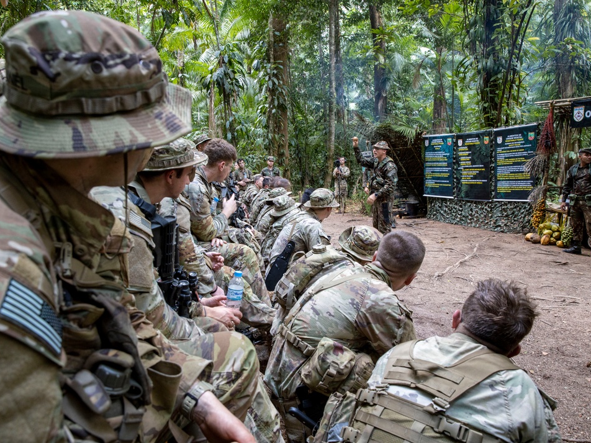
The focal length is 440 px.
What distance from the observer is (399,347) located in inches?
77.7

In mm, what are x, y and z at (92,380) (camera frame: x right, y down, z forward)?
(-438, 343, 963)

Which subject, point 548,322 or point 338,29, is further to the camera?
point 338,29

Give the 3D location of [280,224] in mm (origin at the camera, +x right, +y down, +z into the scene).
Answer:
(-180, 41, 5264)

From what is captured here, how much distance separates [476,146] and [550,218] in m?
2.58

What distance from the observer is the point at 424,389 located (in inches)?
66.6

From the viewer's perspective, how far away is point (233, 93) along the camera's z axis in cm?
1072

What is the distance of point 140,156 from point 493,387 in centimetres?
149

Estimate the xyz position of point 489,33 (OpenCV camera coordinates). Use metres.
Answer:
(4.63, -4.48, 10.50)

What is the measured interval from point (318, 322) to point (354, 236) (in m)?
1.08

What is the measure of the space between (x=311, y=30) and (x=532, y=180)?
930 cm

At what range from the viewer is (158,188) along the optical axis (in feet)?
7.91

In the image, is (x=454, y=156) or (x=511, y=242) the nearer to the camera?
(x=511, y=242)

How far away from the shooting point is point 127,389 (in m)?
1.03

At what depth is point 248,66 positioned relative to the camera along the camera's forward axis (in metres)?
16.1

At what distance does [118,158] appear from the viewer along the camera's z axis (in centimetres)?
109

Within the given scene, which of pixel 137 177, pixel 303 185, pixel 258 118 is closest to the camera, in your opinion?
pixel 137 177

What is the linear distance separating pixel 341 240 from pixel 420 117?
1959 centimetres

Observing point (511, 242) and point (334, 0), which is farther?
point (334, 0)

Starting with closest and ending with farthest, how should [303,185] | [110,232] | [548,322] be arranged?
[110,232], [548,322], [303,185]

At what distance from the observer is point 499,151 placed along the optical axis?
10.1 metres

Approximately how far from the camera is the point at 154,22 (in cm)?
999

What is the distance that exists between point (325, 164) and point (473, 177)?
7.52 meters
